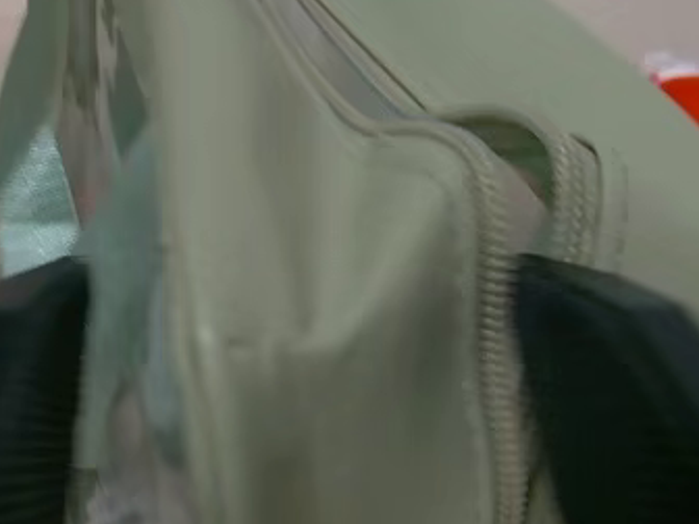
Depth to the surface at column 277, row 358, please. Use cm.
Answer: Looks like 8.6 centimeters.
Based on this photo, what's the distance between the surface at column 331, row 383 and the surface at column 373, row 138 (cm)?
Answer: About 3.8 centimeters apart.
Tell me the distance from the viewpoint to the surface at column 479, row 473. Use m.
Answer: Approximately 0.105 meters.
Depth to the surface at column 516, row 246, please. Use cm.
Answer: The depth is 10.4 centimeters.
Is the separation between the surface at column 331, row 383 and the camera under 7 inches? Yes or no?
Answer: Yes
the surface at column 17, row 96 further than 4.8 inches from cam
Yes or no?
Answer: Yes
